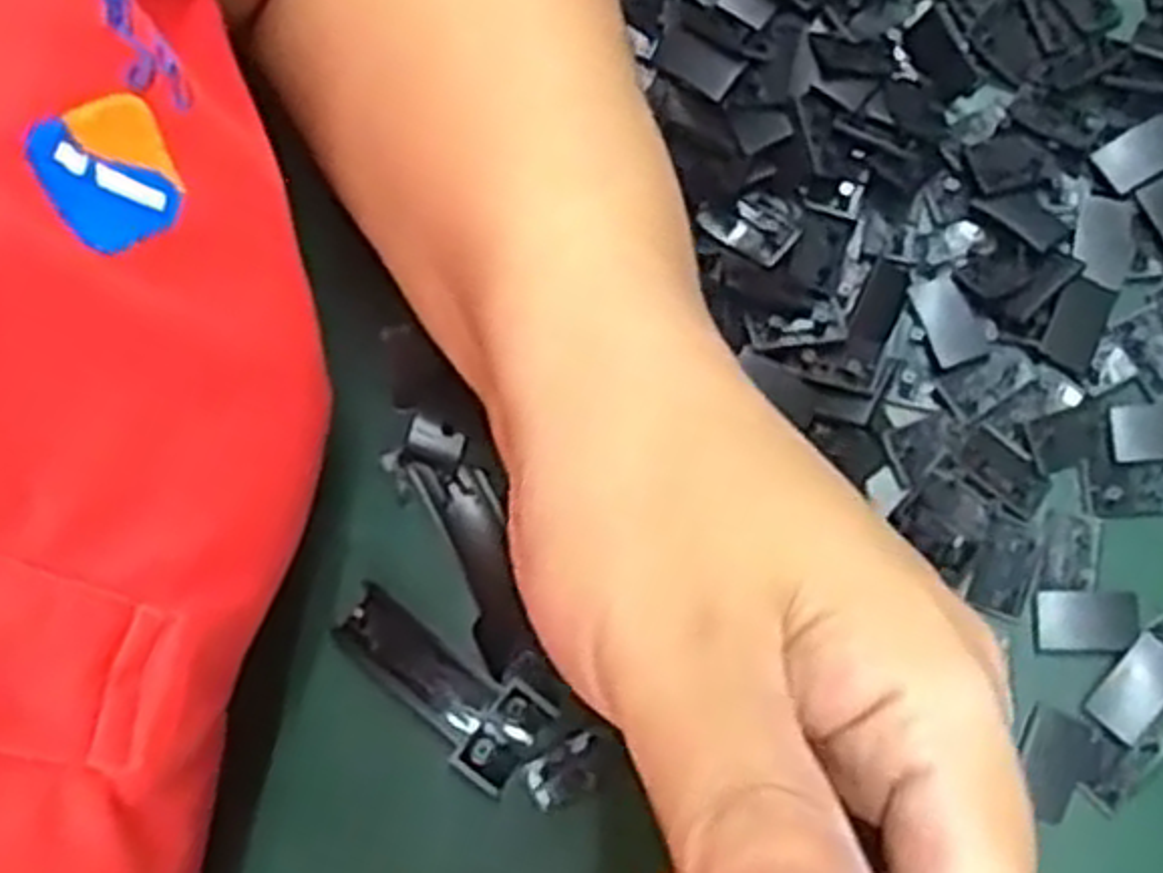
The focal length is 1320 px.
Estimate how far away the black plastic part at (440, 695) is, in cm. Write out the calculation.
Opposite edges: (353, 608), (534, 759)
Actual size ≈ 6.1 cm
Size in the image = √((534 − 353)² + (759 − 608)²) = 236 px
Distance from the camera = focal length × actual size / size in the image = 1320 × 6.1 / 236 = 34.1 cm
